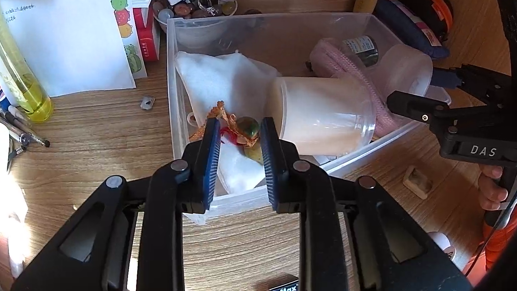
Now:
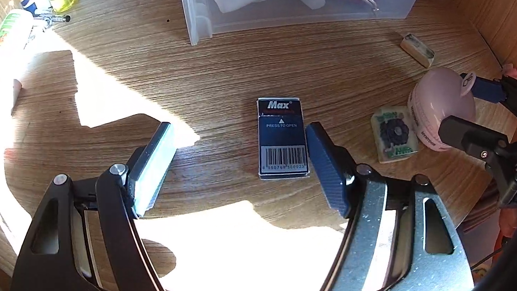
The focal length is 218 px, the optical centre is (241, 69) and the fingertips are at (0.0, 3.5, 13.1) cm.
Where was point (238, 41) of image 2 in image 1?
[247, 219]
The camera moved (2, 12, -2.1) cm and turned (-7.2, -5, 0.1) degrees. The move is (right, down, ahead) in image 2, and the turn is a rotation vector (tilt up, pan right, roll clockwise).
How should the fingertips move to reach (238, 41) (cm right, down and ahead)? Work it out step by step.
Match in image 1: (247, 219)
Lens distortion: too large to triangulate
Depth by eye ~ 17.2 cm
Right of the camera = (x - centre x) * depth / focal length = (238 - 241) * 17.2 / 218 = -0.2 cm
Down from the camera = (y - centre y) * depth / focal length = (41 - 69) * 17.2 / 218 = -2.2 cm
From the fingertips = (right, down, depth) - fingertips = (-0.2, -2.2, 17.2) - (0.0, 3.5, 13.1) = (-0.2, -5.7, 4.1) cm
Between the fingers? no
